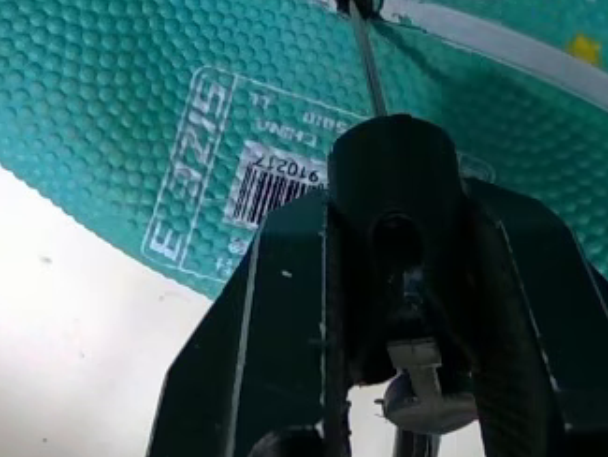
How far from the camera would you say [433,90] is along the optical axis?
4.31 inches

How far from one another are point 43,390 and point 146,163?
0.109m

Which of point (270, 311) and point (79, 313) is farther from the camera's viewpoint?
point (79, 313)

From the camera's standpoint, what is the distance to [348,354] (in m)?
0.088

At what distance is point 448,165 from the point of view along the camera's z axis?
93mm

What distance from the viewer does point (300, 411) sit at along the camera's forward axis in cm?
6.3

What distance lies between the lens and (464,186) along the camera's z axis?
9.6 centimetres

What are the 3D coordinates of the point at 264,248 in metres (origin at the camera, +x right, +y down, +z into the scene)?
(-0.004, 0.002, 0.082)

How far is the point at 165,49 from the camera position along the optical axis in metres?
0.115

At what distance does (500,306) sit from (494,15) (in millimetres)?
44

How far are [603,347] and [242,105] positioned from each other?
2.72 inches

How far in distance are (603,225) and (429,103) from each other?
0.101 feet

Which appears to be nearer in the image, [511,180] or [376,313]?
[376,313]

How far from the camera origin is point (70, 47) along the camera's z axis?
113mm

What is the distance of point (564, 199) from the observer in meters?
0.104

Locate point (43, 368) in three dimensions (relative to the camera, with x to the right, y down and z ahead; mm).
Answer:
(-70, 37, 201)

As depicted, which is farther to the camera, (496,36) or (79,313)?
(79,313)
